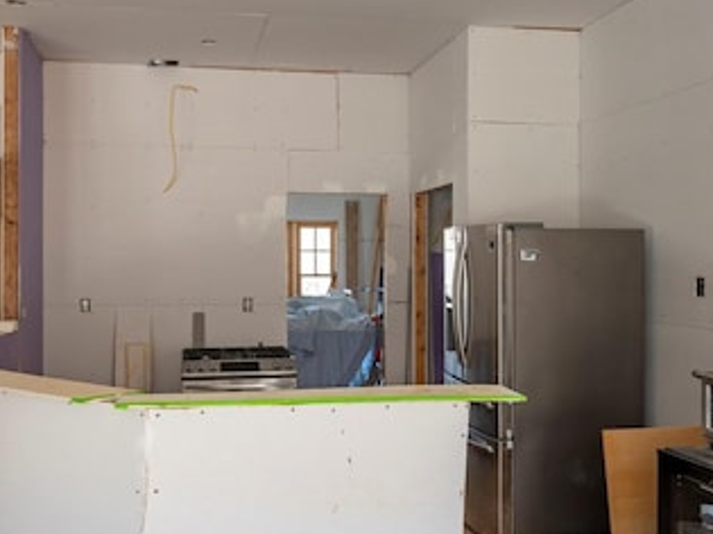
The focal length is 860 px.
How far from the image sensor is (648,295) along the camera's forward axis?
4.55 meters

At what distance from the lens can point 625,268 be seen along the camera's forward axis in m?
4.47

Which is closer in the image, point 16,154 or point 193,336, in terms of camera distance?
point 16,154

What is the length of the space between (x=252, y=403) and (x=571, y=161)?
11.4 feet

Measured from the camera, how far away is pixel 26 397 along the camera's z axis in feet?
8.66

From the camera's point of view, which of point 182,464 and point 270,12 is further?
point 270,12

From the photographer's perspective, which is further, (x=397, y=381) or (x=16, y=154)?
(x=397, y=381)

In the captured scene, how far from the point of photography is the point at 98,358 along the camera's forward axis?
6145mm

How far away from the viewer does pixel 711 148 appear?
398 centimetres

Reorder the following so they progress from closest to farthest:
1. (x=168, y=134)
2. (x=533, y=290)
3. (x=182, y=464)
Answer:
(x=182, y=464) < (x=533, y=290) < (x=168, y=134)

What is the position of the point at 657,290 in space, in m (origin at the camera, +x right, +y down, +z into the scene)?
(1.55, 0.12, 4.47)

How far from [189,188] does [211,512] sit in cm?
414

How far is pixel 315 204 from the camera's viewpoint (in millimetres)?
11364

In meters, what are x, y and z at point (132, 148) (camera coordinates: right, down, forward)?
(-1.61, -0.86, 6.18)

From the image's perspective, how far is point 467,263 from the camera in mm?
4752

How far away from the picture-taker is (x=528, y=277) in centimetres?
438

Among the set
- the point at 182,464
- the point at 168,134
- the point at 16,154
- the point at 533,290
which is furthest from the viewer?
the point at 168,134

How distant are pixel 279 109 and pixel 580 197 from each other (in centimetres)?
235

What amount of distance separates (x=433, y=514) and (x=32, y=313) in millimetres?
3941

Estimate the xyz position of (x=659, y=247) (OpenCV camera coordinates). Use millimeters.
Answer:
(1548, -100, 4436)

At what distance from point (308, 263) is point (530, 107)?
648 centimetres

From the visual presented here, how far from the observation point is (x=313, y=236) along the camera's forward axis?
1144cm

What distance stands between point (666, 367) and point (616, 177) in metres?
1.10
